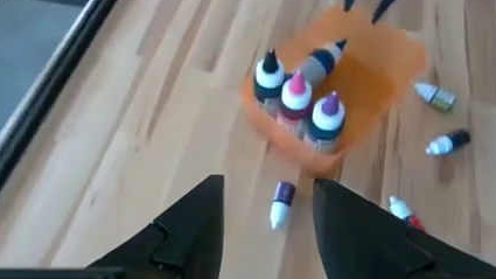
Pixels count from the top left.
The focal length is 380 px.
> If the fingers spread to 1 cm, is the bottle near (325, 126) too wide for them?
Yes.
> Which way does the bottle have to go in the picture to reach the orange tray near (384, 61)? Up or down?
up
